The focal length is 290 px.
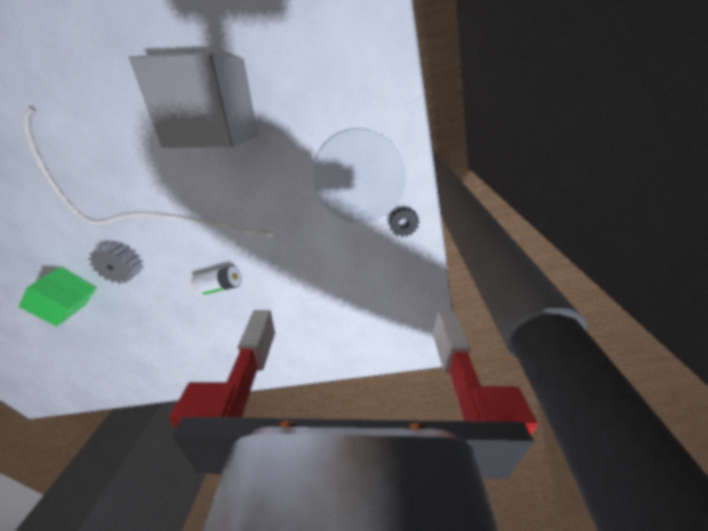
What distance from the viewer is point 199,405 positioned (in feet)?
0.287

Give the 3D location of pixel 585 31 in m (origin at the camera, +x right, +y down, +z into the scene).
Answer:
(0.307, -0.311, 0.378)

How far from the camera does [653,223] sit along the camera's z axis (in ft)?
1.102

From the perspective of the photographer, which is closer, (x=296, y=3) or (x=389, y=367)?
(x=296, y=3)

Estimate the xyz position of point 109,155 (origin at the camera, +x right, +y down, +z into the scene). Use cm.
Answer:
(-23.4, -10.6, 27.4)

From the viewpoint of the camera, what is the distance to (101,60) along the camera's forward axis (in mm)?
233

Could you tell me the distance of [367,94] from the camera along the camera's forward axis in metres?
0.234

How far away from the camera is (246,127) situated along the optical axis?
232 mm

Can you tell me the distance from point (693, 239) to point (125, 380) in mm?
781

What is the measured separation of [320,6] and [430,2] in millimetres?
924

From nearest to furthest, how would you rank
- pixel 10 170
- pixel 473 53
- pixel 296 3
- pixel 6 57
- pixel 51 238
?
pixel 296 3, pixel 6 57, pixel 10 170, pixel 51 238, pixel 473 53

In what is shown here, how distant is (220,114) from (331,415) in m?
2.243

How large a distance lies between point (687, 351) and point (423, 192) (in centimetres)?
35.9

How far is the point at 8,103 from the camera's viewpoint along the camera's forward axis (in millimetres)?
255

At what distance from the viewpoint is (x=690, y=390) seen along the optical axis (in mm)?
1709

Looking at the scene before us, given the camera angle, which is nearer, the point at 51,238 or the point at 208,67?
the point at 208,67

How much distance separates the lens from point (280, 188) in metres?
0.282
